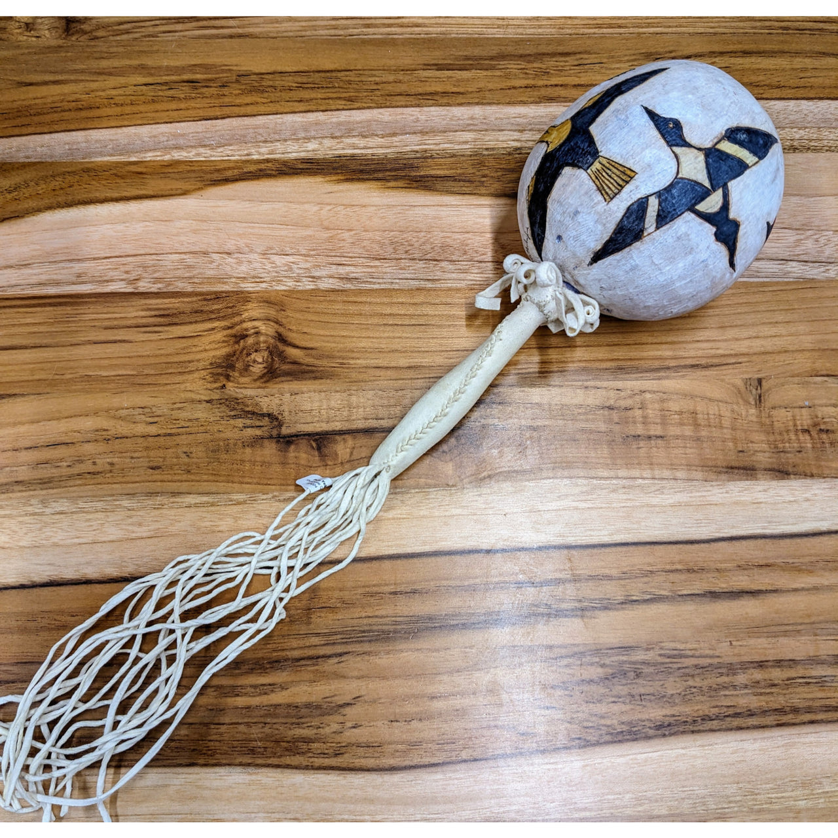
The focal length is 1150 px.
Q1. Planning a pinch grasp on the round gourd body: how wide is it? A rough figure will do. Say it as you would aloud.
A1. twelve centimetres

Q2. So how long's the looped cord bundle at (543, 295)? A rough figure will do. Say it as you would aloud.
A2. five centimetres

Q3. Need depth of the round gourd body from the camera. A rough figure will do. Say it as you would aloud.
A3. fifty-three centimetres

